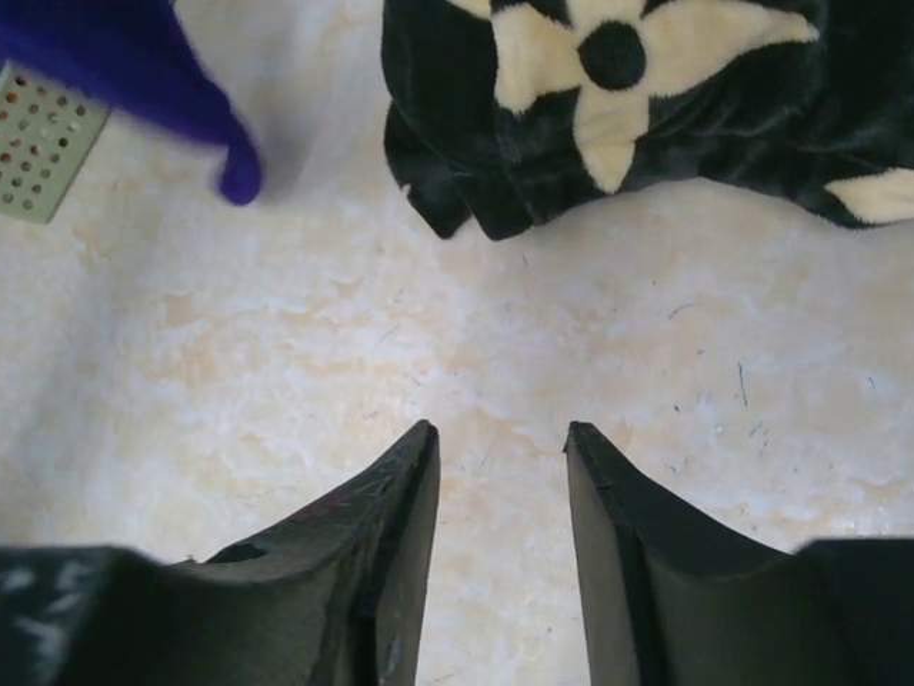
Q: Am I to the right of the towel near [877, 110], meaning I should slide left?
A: No.
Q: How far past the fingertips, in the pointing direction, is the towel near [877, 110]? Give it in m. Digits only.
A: 0.152
